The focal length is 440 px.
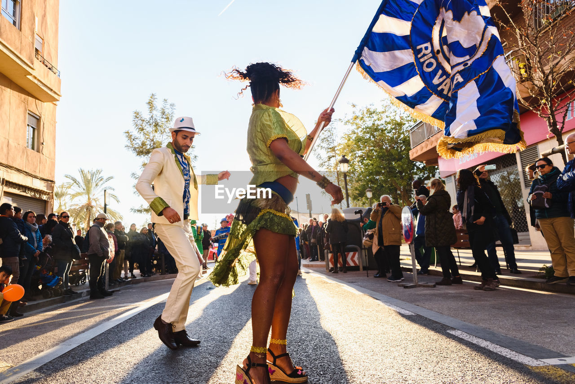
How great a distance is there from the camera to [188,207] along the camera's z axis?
4332 mm

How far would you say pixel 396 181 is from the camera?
108ft

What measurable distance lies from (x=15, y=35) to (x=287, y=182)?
688 inches

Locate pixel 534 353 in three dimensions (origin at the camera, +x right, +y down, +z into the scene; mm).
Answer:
(1728, 1129, 3105)

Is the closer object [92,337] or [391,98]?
[92,337]

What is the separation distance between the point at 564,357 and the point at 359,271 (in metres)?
10.7

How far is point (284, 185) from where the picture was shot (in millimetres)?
2838

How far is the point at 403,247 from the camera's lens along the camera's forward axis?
105ft

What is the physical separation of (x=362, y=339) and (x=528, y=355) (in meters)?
1.28

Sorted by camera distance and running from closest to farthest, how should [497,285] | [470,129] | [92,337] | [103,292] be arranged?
[92,337]
[470,129]
[497,285]
[103,292]

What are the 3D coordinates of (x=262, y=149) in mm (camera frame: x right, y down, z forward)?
(-162, -273, 2832)

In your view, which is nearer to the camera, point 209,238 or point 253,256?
point 253,256

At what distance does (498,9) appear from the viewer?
1595 cm

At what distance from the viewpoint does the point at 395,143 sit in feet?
111

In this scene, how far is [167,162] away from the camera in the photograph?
417 cm

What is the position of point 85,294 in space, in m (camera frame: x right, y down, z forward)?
(-5.07, 2.56, 11.15)

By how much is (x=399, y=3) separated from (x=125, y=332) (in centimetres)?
503

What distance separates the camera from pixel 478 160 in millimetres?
19516

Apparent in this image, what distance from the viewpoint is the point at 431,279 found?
9422 millimetres

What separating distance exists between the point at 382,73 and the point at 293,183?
311cm

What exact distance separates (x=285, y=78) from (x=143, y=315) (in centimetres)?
420

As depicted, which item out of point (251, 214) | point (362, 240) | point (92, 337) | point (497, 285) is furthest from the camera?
point (362, 240)

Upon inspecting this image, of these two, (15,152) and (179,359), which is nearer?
(179,359)
